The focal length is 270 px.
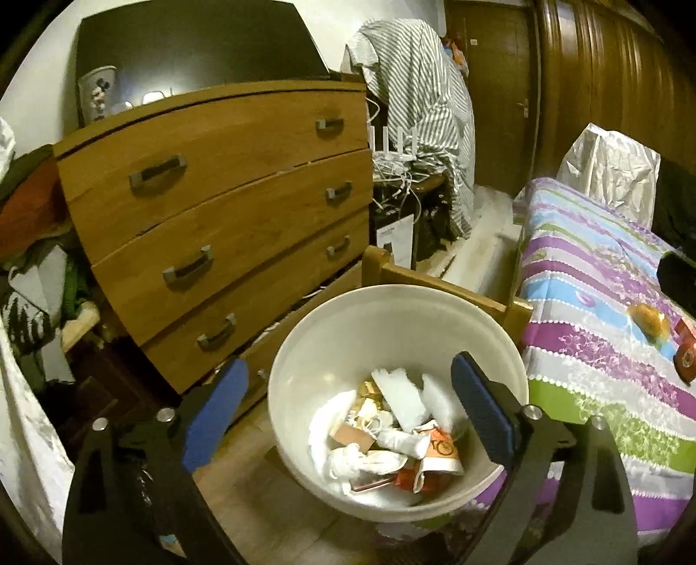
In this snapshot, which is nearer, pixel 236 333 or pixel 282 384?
pixel 282 384

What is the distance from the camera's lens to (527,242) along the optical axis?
1.844 ft

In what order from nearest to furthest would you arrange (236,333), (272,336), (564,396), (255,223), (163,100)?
(564,396), (163,100), (255,223), (236,333), (272,336)

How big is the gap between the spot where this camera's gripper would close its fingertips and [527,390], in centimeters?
18.4

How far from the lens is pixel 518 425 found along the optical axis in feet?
0.202

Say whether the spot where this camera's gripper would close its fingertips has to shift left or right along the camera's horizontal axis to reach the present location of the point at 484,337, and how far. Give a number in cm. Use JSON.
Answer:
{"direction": "right", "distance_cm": 15.2}

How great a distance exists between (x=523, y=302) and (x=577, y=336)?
10.7 centimetres

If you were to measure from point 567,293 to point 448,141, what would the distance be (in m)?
1.131

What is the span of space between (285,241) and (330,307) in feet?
1.234

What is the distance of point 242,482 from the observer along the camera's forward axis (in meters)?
0.558

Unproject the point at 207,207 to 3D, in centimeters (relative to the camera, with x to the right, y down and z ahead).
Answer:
(-26.5, -14.9, 42.8)

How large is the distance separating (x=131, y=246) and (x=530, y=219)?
979 mm

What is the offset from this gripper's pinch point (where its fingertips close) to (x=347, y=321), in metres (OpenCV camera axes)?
(-0.004, 0.007, 0.196)

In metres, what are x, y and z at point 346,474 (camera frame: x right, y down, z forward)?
(-0.005, 0.235, 0.275)

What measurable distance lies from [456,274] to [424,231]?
262mm

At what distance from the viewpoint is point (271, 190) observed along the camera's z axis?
1.757 feet

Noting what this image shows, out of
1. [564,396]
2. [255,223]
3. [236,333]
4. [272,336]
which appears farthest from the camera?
[272,336]

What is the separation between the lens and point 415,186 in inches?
39.71

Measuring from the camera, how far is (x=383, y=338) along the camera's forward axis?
356mm

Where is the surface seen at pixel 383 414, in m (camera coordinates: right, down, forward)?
(0.045, 0.176, 0.338)

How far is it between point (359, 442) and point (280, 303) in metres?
0.474

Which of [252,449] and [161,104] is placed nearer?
[161,104]

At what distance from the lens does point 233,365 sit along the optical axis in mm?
95

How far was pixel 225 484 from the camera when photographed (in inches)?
21.40

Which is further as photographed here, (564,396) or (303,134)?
(303,134)

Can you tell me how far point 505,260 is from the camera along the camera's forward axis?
1322 mm

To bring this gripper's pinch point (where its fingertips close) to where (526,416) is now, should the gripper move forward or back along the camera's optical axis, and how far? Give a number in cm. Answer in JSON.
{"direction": "back", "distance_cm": 6.8}
